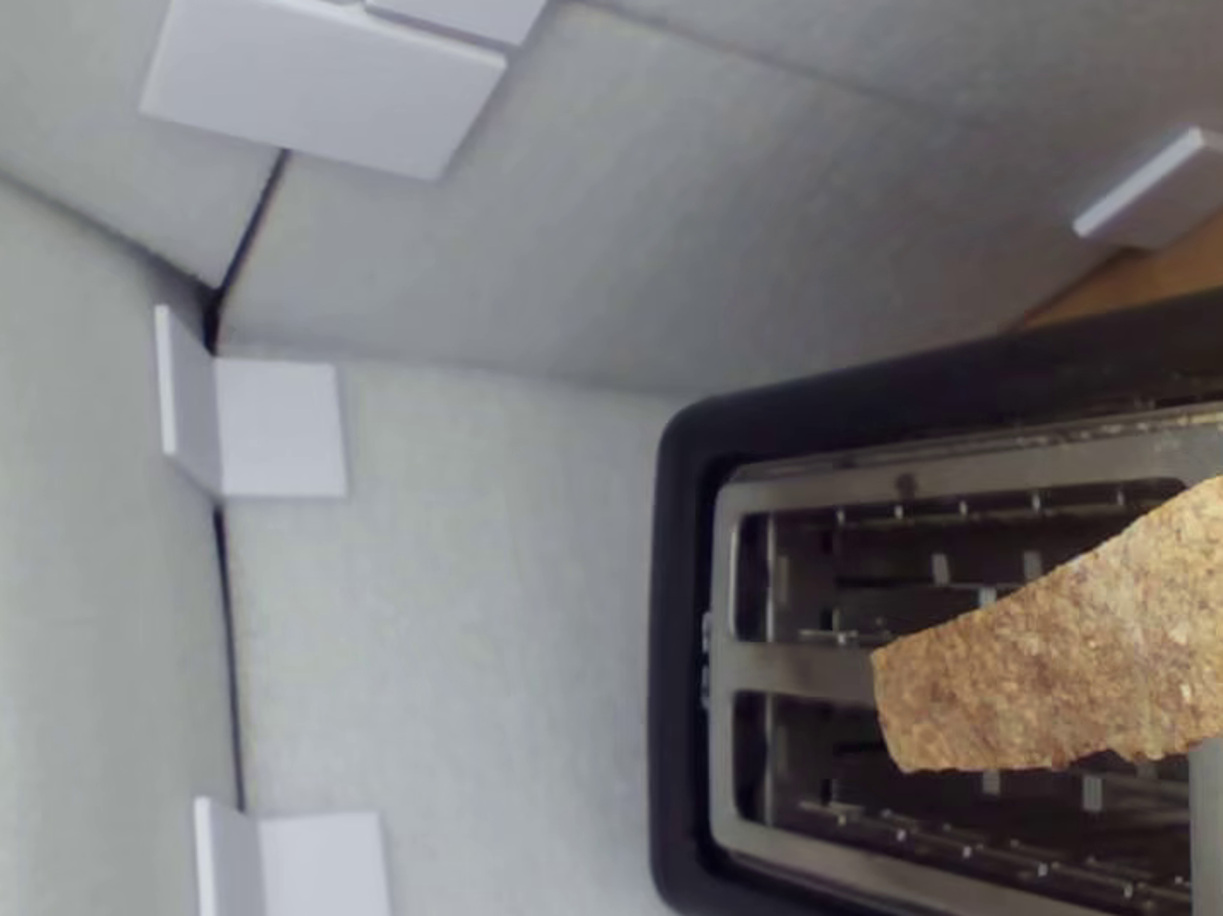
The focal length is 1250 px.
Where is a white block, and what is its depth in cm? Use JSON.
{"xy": [281, 69], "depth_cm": 46.3}
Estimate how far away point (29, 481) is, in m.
0.47
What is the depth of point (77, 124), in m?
0.48
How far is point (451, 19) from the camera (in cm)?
45.3
